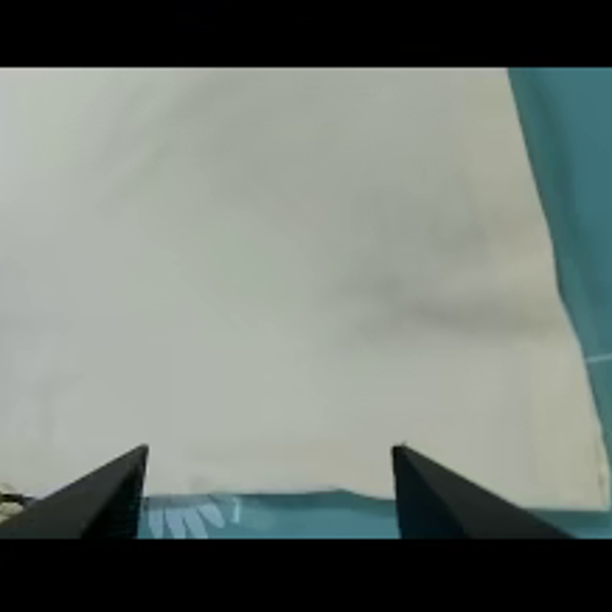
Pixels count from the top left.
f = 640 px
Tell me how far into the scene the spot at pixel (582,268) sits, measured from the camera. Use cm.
Its depth is about 21.1 cm.
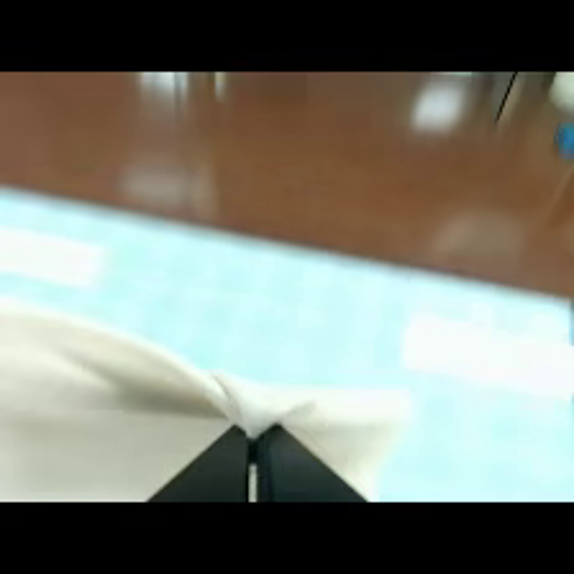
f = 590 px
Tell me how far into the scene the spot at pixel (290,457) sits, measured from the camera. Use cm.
Its depth is about 15.8 cm.
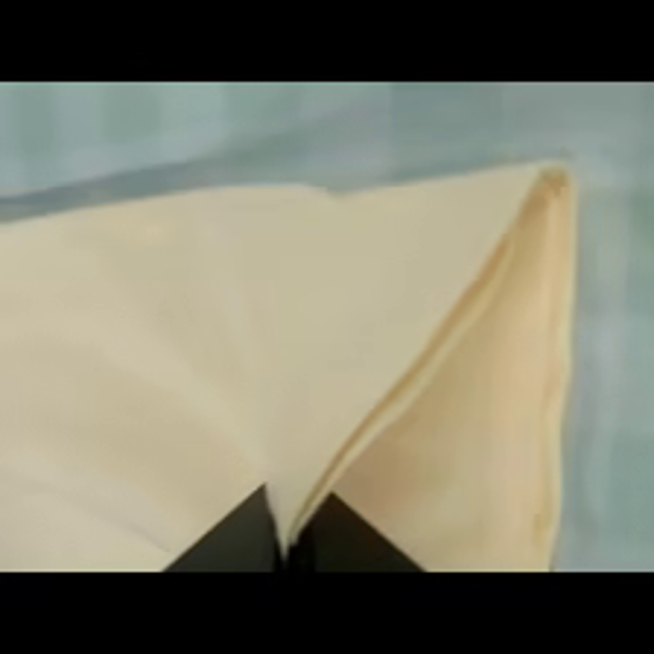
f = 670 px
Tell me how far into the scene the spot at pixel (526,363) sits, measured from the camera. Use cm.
Its depth is about 23.2 cm.
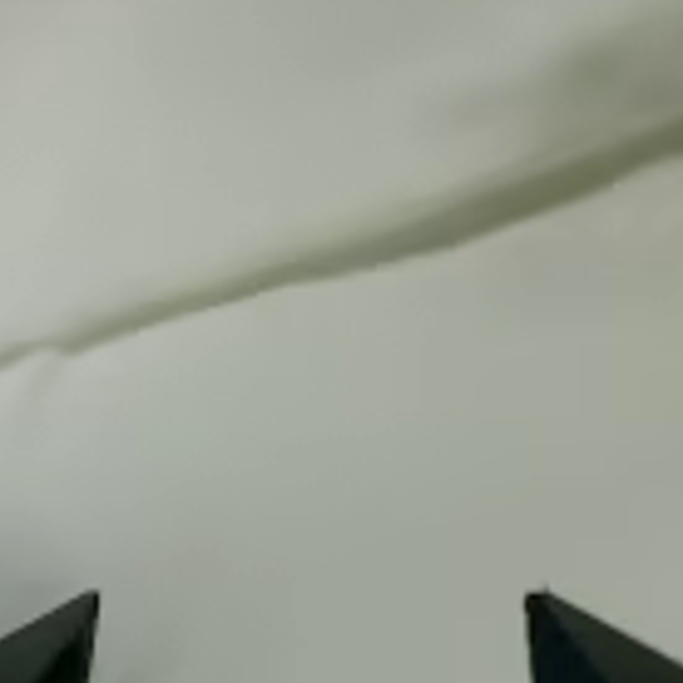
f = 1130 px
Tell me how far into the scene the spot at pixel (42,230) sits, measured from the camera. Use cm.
Its depth is about 45.3 cm.
